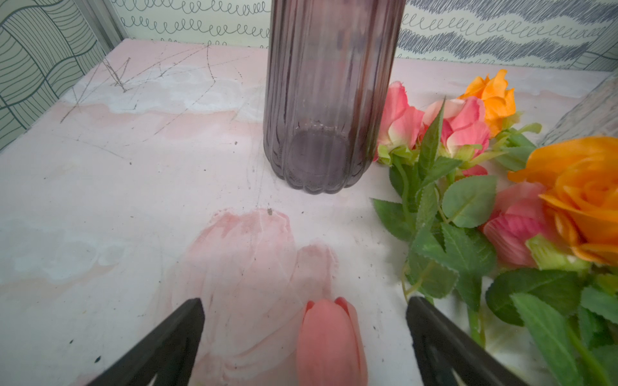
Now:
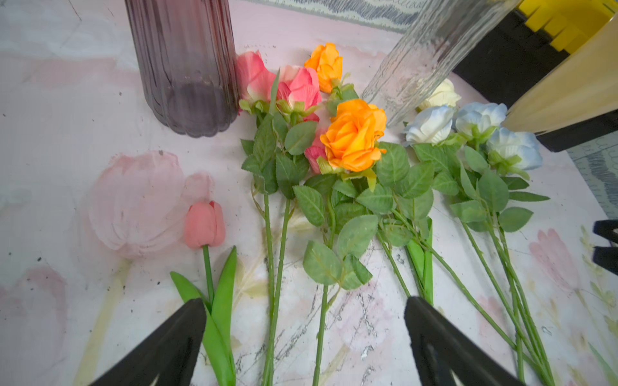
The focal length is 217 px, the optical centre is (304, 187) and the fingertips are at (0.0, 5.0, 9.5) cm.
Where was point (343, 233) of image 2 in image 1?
out of view
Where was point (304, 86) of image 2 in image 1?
[471, 124]
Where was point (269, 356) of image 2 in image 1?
out of view
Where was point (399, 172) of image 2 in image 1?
out of view
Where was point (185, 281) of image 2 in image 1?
out of view
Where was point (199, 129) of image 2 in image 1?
[319, 183]
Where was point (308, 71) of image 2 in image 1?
[478, 105]
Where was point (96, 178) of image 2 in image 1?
[192, 240]
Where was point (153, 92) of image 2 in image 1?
[274, 136]
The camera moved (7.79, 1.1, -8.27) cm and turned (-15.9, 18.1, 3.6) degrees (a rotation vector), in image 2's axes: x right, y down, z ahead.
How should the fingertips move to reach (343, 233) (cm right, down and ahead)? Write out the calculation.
Match in image 1: out of view, so can't triangulate
Depth ~ 23.7 cm
Right of the camera ~ 4.2 cm
Down from the camera ~ 4.6 cm
From the fingertips = (right, down, depth) - fingertips = (4.2, 4.6, 23.7) - (0.0, 5.0, 9.5) = (4.2, -0.4, 14.2) cm
Would the fingertips close on that exact spot? no
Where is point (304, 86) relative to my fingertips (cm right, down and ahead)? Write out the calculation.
Match in image 1: (471, 124)
Lens distortion: small
Without the rotation = (471, 124) rotated by (15.9, -18.1, -3.6) degrees = (388, 61)
Shift in x = 388 - 304 = 84 px
Pixels from centre = 388 - 304 = 84 px
Depth = (focal length * move right - pixels from centre * move ahead) / shift = (217 * 7.79 - 84 * (-8.27)) / 84 = (1690.43 - (-694.68)) / 84 = 2385.11 / 84 = 28.4 cm
Right of the camera ~ -0.1 cm
Down from the camera ~ -12.4 cm
From the fingertips = (right, down, depth) - fingertips = (-0.1, -12.4, 28.4) - (0.0, 5.0, 9.5) = (-0.1, -17.4, 18.9) cm
Would the fingertips close on that exact spot? no
